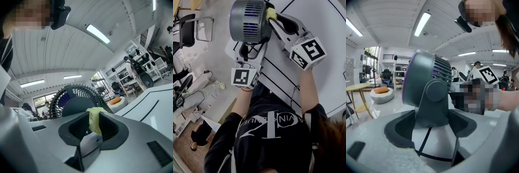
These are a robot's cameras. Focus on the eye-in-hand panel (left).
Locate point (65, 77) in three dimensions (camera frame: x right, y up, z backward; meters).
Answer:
(-1.214, 0.481, -2.806)

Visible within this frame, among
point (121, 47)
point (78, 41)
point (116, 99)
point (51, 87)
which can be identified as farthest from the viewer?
point (51, 87)

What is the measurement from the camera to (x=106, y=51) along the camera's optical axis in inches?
103.47

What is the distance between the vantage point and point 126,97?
211.5cm

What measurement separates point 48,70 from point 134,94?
13.446ft

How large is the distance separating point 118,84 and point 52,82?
4.420 meters

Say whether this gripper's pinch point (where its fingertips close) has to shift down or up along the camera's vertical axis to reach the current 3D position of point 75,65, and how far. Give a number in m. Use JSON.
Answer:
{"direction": "up", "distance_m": 1.268}

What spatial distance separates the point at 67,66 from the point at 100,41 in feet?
6.722

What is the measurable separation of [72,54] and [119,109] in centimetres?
291.6

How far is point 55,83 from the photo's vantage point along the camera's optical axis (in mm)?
3568

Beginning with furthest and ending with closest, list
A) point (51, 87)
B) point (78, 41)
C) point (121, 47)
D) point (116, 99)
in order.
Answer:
1. point (51, 87)
2. point (121, 47)
3. point (116, 99)
4. point (78, 41)

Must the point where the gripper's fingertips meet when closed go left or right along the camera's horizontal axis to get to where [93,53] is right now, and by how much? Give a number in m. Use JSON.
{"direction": "right", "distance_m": 0.306}

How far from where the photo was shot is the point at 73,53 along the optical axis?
2.035 metres

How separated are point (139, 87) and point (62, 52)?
3.513 meters

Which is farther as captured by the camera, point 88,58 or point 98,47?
point 88,58

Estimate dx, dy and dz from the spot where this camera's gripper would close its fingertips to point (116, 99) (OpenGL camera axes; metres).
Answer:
(1.270, -0.501, -1.820)

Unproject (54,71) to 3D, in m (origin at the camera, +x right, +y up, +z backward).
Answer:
(-1.612, 0.735, -2.327)

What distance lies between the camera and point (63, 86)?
13.954 ft

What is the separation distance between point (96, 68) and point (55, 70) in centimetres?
303.1

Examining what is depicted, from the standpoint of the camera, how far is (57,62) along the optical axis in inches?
83.49

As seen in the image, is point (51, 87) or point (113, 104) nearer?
point (113, 104)

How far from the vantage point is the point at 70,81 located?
444.4 centimetres

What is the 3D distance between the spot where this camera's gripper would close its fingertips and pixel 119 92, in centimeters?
302.6

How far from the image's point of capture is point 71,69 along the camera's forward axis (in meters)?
2.918

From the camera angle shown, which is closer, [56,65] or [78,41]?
[78,41]

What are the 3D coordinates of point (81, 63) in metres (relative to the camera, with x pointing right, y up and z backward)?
(-0.336, 1.343, -2.935)

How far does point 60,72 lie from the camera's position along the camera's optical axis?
251.3 cm
